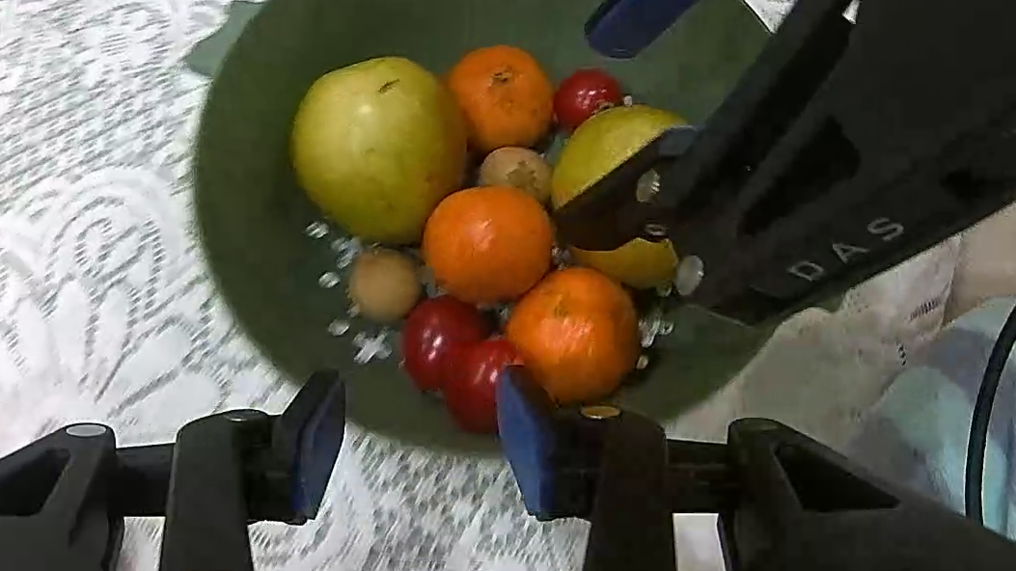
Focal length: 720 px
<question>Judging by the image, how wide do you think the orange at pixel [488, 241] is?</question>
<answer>44 mm.</answer>
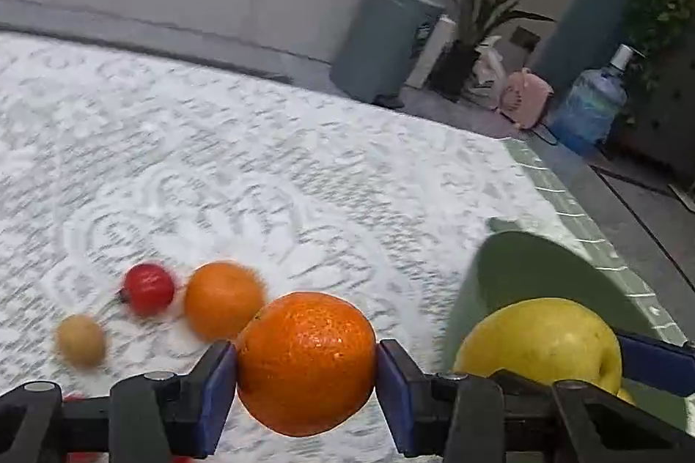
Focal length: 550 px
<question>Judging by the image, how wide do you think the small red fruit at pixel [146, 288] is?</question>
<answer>30 mm.</answer>
